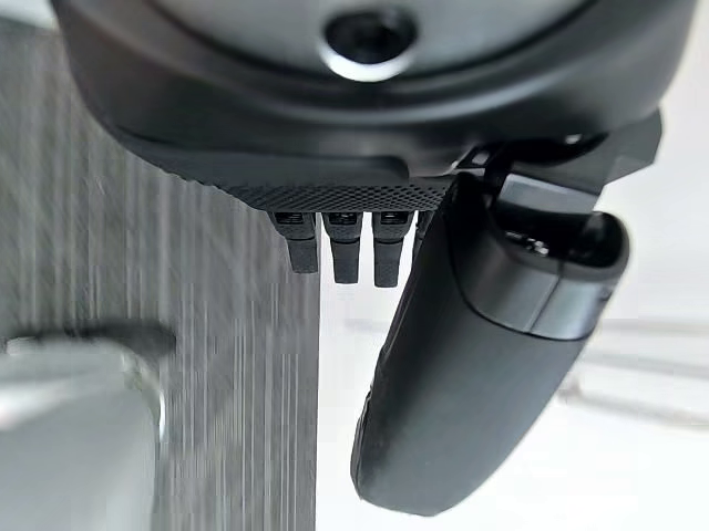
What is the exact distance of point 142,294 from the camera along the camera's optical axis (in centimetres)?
52.9

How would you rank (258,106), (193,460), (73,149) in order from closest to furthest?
(258,106)
(73,149)
(193,460)

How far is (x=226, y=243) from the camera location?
61.5 cm

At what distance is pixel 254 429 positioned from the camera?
0.666 meters

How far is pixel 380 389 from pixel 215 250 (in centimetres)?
59.1

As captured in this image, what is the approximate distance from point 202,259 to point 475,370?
611 mm

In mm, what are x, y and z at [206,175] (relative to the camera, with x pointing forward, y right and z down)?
(65, -31, -20)

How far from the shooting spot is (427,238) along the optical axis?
2.77 inches

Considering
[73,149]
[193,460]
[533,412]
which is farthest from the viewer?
[193,460]

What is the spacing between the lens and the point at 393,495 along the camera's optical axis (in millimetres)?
101

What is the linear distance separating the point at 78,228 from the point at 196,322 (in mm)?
217

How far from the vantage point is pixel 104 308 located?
1.609 ft

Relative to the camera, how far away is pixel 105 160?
50.0 cm

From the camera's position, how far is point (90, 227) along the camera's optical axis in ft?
1.595

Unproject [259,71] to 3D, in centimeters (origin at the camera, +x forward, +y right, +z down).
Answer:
(4.3, -1.4, -2.7)

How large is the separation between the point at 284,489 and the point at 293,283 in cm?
43.5

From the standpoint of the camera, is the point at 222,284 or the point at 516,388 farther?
the point at 222,284

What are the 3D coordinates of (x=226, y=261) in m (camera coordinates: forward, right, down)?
(0.614, -0.262, -0.032)

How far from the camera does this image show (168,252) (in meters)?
0.555

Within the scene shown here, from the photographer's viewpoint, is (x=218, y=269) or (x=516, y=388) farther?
(x=218, y=269)

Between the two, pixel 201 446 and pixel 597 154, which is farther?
pixel 201 446

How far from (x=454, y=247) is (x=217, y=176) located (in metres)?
0.047

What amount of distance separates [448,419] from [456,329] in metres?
0.025
